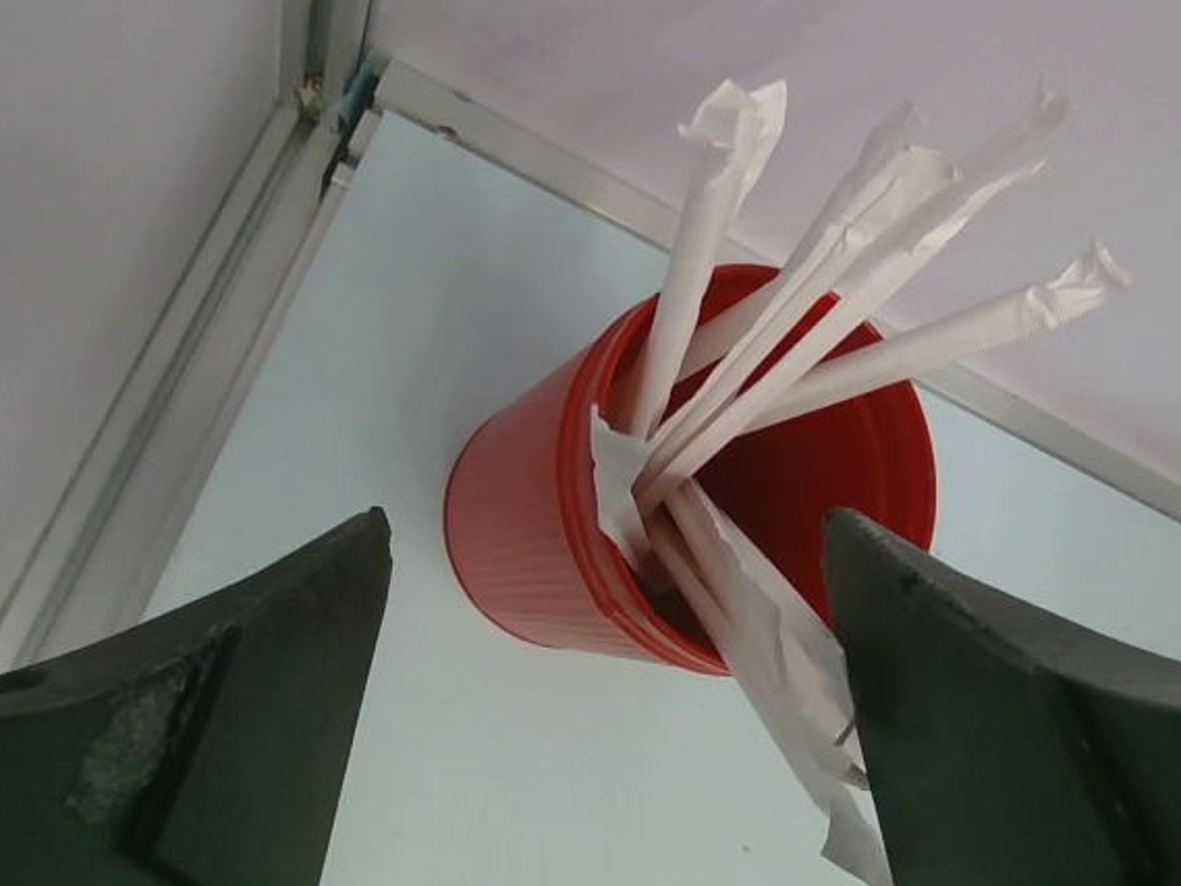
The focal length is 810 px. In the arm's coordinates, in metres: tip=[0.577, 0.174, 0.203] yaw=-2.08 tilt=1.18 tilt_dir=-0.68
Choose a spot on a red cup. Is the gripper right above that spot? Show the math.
Red cup: at (536, 565)
Where the gripper would land: (430, 590)
Gap right in the image ≈ 0.011 m
Gap up in the image ≈ 0.001 m
Image right, in the arm's axes = (cos(yaw), sin(yaw)) = (cos(-2.08), sin(-2.08)) = (-0.487, -0.873)
Image up, in the arm's axes = (-sin(yaw), cos(yaw)) = (0.873, -0.487)
Move = gap right * image right + gap up * image up = 0.011 * (-0.487, -0.873) + 0.001 * (0.873, -0.487) = (-0.004, -0.010) m
Target = tip + move = (0.577, 0.174) + (-0.004, -0.010) = (0.573, 0.164) m
Length of the move = sqrt((-0.004)^2 + (-0.010)^2) = 0.011 m
Lined up (within 0.02 m)? 0.011 < 0.02, so yes
